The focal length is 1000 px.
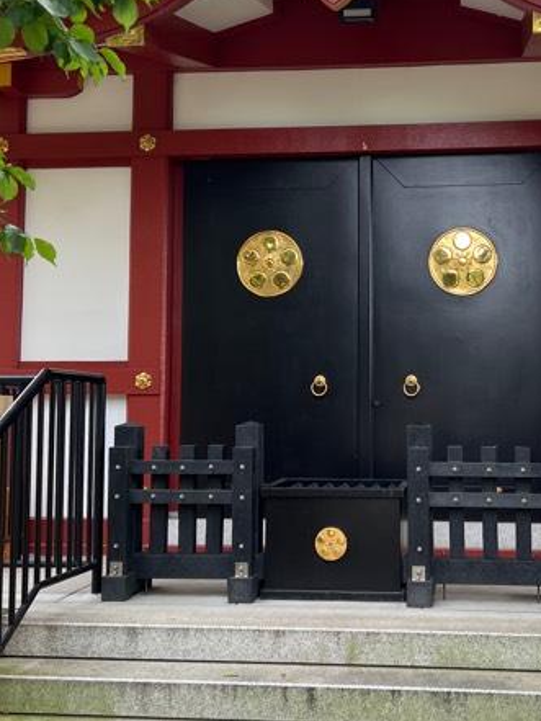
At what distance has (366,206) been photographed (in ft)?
20.4

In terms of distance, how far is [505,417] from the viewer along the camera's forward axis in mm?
6053

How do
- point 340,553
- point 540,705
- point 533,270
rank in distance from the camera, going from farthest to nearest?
point 533,270
point 340,553
point 540,705

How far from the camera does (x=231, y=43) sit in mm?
6353

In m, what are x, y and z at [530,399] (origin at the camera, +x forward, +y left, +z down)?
(6.02, -1.59, 0.24)

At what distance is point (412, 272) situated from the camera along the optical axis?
622 cm

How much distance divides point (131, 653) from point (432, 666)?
1.25m

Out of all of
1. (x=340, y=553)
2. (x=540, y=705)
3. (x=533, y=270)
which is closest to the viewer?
(x=540, y=705)

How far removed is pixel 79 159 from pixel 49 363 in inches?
51.9

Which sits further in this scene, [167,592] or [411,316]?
[411,316]

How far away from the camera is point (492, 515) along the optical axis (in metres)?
4.39

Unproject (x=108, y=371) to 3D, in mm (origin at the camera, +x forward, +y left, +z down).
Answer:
(6385, 1004, 67)

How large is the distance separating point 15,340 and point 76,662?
111 inches

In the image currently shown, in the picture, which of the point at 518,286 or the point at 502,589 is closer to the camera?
the point at 502,589

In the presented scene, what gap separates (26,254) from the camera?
400cm

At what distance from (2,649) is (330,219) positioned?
3.26m

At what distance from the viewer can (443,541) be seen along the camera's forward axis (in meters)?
6.01

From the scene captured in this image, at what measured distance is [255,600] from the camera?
15.4ft

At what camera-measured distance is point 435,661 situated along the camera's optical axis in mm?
3981

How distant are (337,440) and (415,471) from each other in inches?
74.2

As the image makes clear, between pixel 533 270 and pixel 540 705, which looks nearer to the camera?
pixel 540 705

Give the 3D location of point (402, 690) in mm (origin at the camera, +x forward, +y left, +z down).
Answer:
(3790, -504, 1246)

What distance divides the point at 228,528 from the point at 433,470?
2.18m
